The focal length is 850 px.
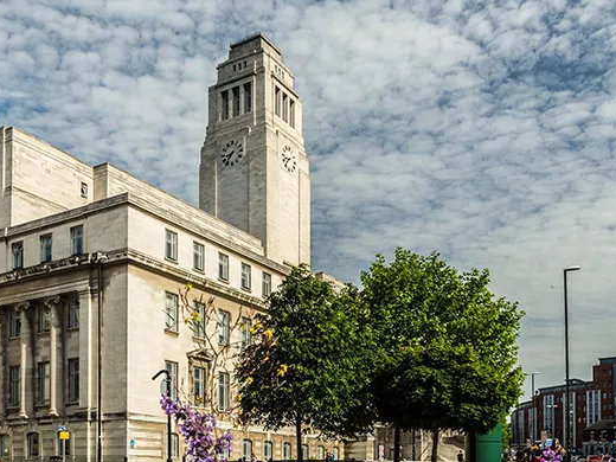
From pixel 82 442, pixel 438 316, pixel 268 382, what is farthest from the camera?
pixel 438 316

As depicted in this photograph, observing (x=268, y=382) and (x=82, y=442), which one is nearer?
(x=268, y=382)

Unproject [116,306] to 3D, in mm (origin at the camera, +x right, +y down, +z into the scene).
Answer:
(-11007, 4330, 48678)

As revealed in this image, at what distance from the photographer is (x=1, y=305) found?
2116 inches

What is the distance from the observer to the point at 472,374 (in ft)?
142

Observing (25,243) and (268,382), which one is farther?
(25,243)

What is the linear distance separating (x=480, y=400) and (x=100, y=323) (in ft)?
71.8

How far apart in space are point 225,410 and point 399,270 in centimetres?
1508

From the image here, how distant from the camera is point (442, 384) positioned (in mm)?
42524

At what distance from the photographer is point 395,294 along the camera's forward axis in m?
56.1

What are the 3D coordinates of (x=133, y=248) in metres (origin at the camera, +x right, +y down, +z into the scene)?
(-10.18, 1.00, 49.33)

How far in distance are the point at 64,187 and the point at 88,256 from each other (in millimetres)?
14955

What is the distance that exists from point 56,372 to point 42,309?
4.27 meters

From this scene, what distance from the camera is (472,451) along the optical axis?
159ft

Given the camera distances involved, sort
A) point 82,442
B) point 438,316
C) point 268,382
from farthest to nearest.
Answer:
1. point 438,316
2. point 82,442
3. point 268,382

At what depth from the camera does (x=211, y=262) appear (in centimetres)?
5701

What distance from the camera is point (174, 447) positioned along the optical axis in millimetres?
49761

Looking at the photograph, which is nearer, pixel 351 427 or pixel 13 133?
pixel 351 427

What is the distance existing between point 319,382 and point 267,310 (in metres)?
5.72

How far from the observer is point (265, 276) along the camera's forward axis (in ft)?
213

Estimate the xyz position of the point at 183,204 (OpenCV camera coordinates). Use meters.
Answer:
(-9.98, -2.13, 67.73)

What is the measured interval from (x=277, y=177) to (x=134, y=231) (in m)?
31.3

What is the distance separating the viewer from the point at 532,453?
3113 cm
